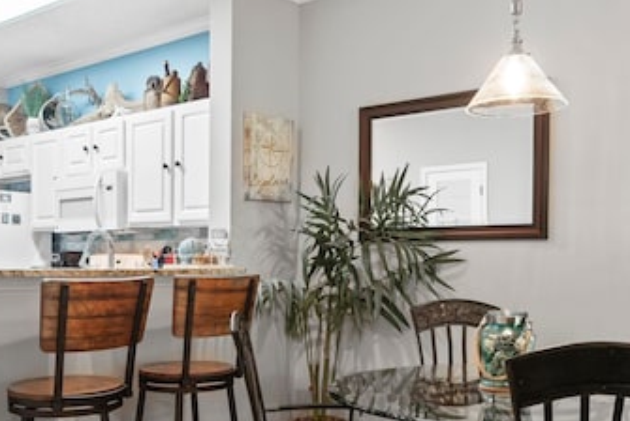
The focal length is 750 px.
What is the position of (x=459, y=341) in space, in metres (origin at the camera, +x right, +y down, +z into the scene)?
(0.73, 0.66, 3.83)

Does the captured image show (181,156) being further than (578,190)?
Yes

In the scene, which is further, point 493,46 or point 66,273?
point 493,46

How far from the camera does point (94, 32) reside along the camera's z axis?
5.40 m

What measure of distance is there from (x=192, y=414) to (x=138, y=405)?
0.32 m

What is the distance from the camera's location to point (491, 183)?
378cm

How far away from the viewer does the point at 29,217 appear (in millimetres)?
6017

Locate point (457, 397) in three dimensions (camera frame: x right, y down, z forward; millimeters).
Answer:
(439, 578, 2320)

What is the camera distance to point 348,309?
3956 mm

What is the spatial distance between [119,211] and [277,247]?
1.30 metres

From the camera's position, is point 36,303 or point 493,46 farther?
point 493,46

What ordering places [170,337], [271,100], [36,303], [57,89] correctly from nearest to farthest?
[36,303], [170,337], [271,100], [57,89]

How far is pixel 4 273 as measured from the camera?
9.34 feet

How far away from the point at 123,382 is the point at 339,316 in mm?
1447

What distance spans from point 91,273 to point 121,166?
207cm

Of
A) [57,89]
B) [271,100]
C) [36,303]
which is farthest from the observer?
[57,89]

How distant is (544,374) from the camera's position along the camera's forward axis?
1546mm

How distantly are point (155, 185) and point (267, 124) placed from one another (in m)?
0.99

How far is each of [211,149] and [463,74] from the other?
1.43 meters

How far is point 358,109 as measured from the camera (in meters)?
4.31

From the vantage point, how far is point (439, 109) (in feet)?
13.0

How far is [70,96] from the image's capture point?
615 cm

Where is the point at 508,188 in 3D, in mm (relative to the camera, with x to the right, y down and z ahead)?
(937, -101, 3725)
